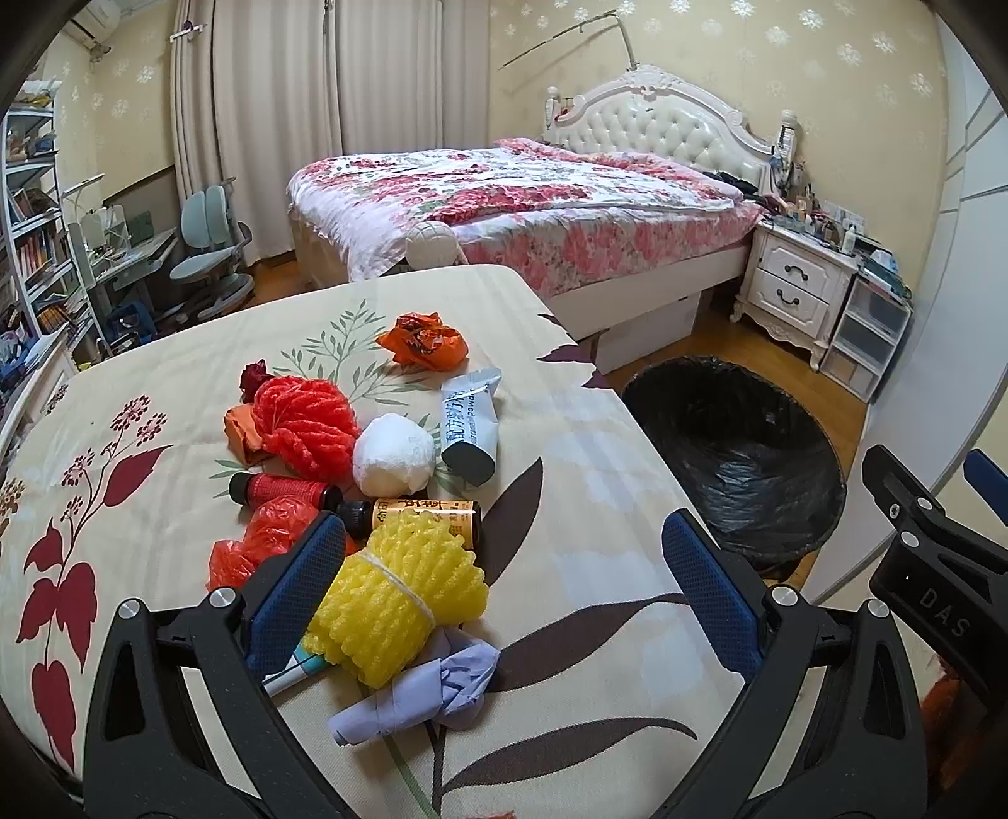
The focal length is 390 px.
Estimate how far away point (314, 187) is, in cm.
126.9
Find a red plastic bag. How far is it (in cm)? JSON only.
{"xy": [278, 521], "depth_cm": 13.8}
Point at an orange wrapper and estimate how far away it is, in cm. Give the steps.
Pixel: (418, 339)
Edge pixels: (398, 317), (450, 370)
Span in pixels = sqrt((450 - 398)^2 + (370 - 317)^2) = 74 px
Physical span: about 5.5 cm
Depth = focal length * physical span / span in pixels = 390 * 5.5 / 74 = 29.0 cm
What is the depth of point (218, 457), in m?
0.216
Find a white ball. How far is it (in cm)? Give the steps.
Pixel: (394, 453)
Edge pixels: (353, 455), (435, 455)
Span in pixels = 435 - 353 = 82 px
Physical span: about 4.1 cm
Depth = focal length * physical span / span in pixels = 390 * 4.1 / 82 = 19.5 cm
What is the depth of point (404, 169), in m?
1.318
